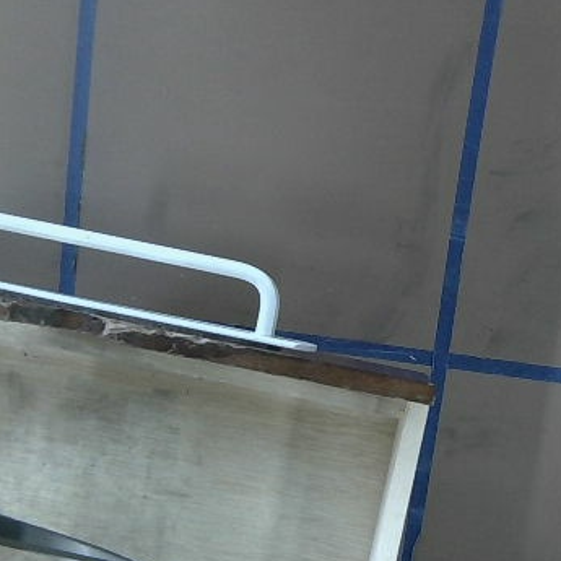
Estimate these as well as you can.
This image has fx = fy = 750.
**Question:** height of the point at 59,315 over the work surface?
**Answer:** 6.3 inches.

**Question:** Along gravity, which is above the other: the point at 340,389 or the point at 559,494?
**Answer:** The point at 340,389.

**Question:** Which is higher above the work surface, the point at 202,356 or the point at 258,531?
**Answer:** The point at 202,356.

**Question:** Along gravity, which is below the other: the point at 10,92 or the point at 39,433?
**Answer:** The point at 10,92.

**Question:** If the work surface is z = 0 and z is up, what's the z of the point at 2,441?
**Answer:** 4.7 inches.

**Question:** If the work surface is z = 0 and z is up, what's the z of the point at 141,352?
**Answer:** 6.7 inches.

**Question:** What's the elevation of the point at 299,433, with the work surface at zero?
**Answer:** 4.5 inches.

